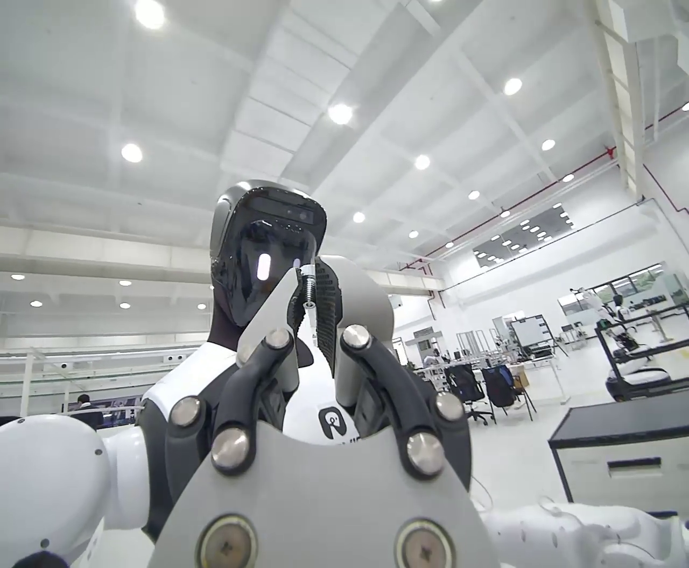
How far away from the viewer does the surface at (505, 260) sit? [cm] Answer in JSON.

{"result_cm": 593.5}

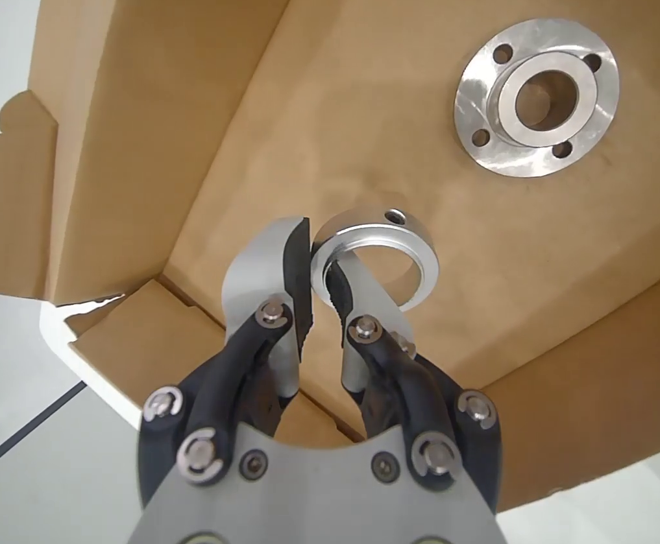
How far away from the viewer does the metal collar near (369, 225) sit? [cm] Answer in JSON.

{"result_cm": 10.4}

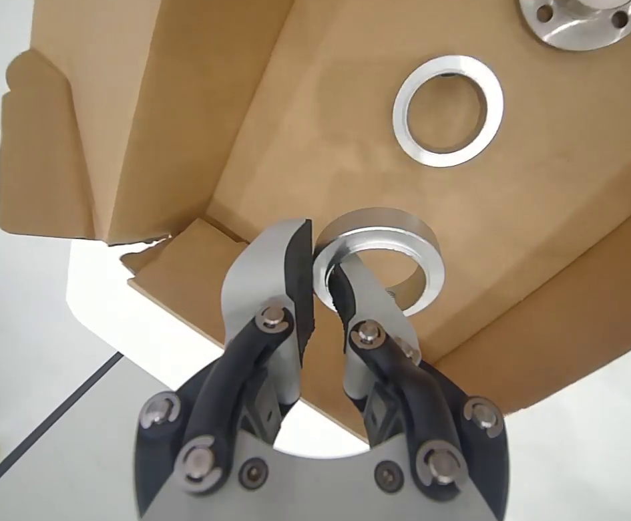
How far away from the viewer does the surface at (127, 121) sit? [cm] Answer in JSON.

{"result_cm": 14.6}

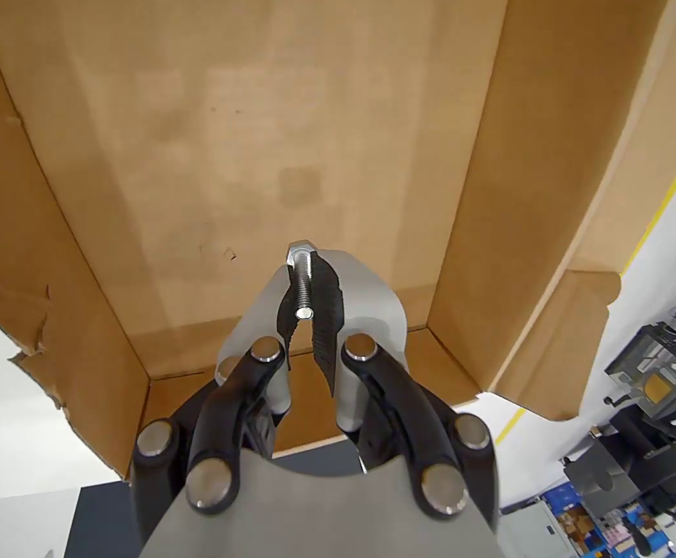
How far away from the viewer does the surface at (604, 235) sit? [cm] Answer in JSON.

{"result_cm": 29.8}

